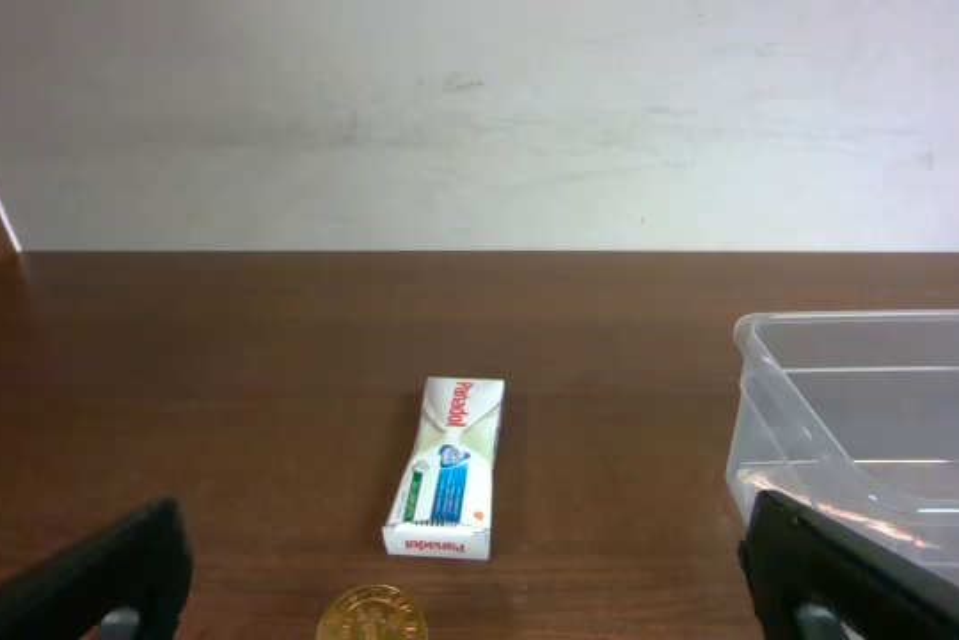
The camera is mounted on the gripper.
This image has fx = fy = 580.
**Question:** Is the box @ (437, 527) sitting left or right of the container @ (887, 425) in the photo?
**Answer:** left

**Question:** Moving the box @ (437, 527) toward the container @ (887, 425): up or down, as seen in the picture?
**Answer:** up

